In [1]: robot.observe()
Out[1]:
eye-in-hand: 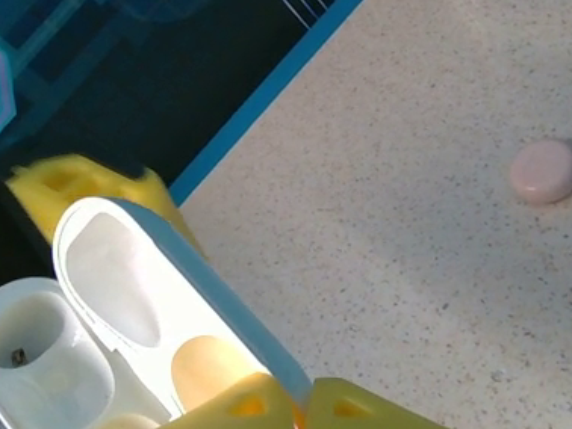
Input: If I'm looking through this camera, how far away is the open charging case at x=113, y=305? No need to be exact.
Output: 11 centimetres
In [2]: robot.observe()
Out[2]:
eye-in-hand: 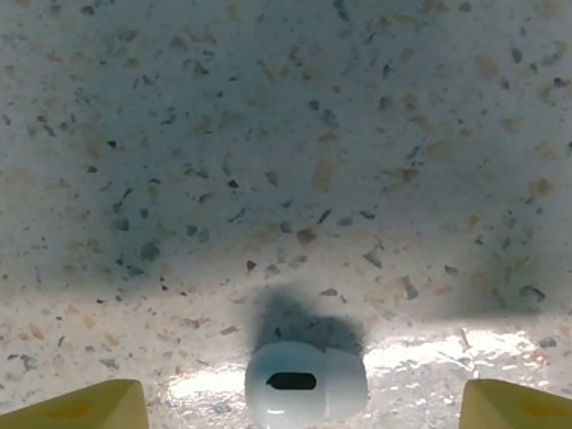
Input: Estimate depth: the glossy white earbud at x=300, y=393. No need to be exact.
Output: 10 centimetres
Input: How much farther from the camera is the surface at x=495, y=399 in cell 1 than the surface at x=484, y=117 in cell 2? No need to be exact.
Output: 26 centimetres
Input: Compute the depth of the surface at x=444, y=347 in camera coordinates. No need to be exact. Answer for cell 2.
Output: 11 centimetres
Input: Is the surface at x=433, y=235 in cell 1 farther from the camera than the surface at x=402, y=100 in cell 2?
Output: yes
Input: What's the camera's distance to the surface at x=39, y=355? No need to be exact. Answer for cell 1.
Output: 13 centimetres
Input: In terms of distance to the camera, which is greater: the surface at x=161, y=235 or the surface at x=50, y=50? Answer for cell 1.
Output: the surface at x=50, y=50
